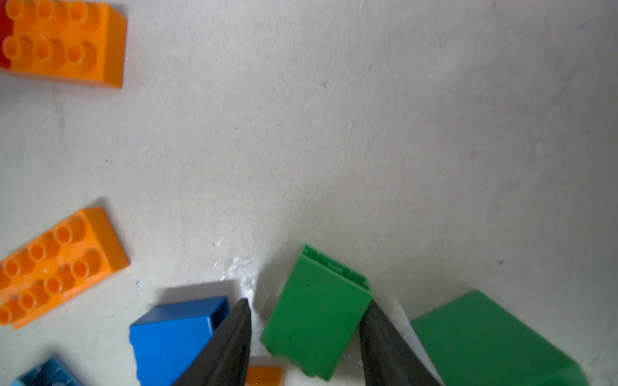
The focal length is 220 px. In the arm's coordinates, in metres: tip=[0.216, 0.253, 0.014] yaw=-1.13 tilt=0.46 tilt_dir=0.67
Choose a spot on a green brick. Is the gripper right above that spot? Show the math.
Green brick: pixel (317, 326)
Spot straight below the gripper: (306, 315)
Gap right in the picture ≈ 0.006 m
Gap up in the picture ≈ 0.001 m
Picture right, in the arm's axes = (cos(yaw), sin(yaw)) = (cos(-1.13), sin(-1.13)) = (0.427, -0.904)
Picture up, in the arm's axes = (-sin(yaw), cos(yaw)) = (0.904, 0.427)
Move = gap right * picture right + gap up * picture up = 0.006 * (0.427, -0.904) + 0.001 * (0.904, 0.427) = (0.003, -0.005) m
New position = tip + move = (0.216, 0.253) + (0.003, -0.005) = (0.219, 0.248) m
Distance to move = sqrt(0.003^2 + (-0.005)^2) = 0.006 m
Lined up (within 0.02 m)? 0.006 < 0.02, so yes
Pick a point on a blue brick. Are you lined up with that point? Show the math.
Blue brick: pixel (173, 334)
Spot straight below the gripper: (306, 315)
Gap right in the picture ≈ -0.055 m
Gap up in the picture ≈ -0.007 m
Picture right, in the arm's axes = (cos(yaw), sin(yaw)) = (cos(-1.13), sin(-1.13)) = (0.427, -0.904)
Picture up, in the arm's axes = (-sin(yaw), cos(yaw)) = (0.904, 0.427)
Move = gap right * picture right + gap up * picture up = -0.055 * (0.427, -0.904) + (-0.007) * (0.904, 0.427) = (-0.030, 0.047) m
New position = tip + move = (0.216, 0.253) + (-0.030, 0.047) = (0.186, 0.300) m
Distance to move = sqrt((-0.030)^2 + 0.047^2) = 0.056 m
Lined up (within 0.02 m)? 0.056 >= 0.02, so no
